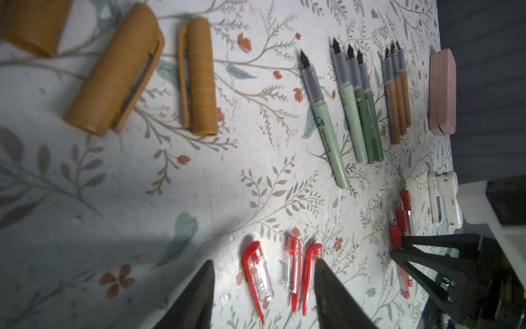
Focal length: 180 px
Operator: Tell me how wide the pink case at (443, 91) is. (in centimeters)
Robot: Approx. 5.6 centimeters
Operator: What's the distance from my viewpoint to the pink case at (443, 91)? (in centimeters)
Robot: Approx. 36.8 centimeters
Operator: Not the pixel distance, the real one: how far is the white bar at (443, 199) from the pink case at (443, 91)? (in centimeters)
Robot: Approx. 20.1 centimeters
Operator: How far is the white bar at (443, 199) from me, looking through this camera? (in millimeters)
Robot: Approx. 352 millimeters
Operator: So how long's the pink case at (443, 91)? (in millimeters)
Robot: Approx. 169 millimeters
